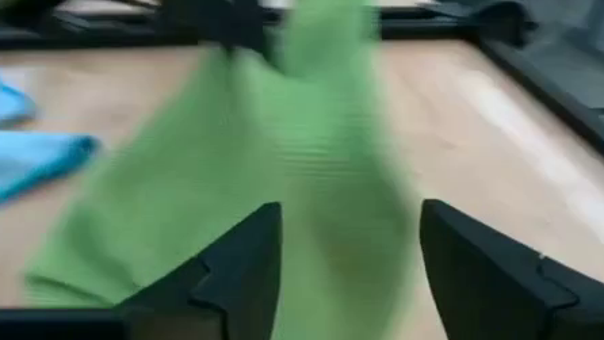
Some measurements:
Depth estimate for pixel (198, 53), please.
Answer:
Approx. 500 mm.
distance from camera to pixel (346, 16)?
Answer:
Approx. 137 mm.
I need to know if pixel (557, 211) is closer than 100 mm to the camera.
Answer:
No.
